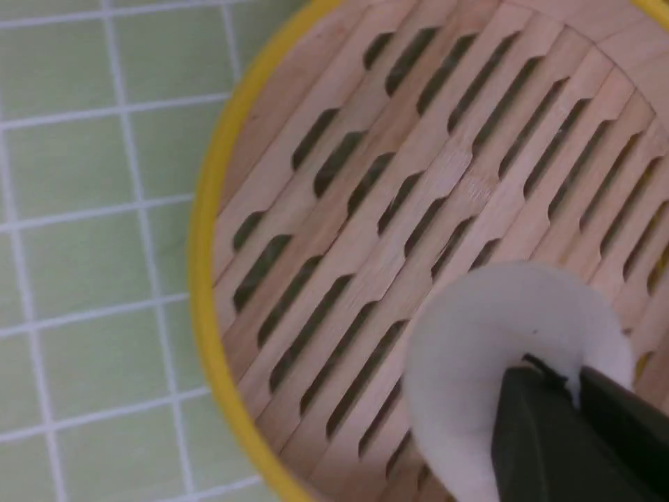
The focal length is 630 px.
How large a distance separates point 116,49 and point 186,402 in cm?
14.8

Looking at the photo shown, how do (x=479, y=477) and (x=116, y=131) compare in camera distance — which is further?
(x=116, y=131)

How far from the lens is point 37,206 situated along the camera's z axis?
24.5cm

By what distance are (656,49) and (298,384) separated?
0.19 m

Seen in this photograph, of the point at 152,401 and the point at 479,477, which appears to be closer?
the point at 479,477

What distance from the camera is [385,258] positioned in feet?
0.79

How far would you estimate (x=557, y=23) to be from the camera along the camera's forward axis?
27.4 centimetres

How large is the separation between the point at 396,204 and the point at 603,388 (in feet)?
0.51

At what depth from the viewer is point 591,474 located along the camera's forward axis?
0.279 feet

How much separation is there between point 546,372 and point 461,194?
149 millimetres

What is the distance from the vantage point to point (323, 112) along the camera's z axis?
0.24 m

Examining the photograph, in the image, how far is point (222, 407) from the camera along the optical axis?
7.61 inches

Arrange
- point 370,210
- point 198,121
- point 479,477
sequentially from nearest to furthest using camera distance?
point 479,477 → point 370,210 → point 198,121

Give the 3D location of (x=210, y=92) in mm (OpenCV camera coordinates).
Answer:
(-52, -67, 265)

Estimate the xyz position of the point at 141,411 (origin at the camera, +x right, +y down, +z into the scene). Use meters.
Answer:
(-0.077, 0.064, 0.249)

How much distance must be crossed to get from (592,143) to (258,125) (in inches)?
5.83

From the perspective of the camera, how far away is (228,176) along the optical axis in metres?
0.22

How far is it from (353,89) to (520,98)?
74mm

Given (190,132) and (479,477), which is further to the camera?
(190,132)

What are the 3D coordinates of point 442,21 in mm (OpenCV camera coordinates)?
(44, -94, 263)

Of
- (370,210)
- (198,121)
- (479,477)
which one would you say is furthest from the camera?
(198,121)

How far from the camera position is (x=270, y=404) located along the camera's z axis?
228 millimetres

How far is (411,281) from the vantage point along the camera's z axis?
24.2 centimetres
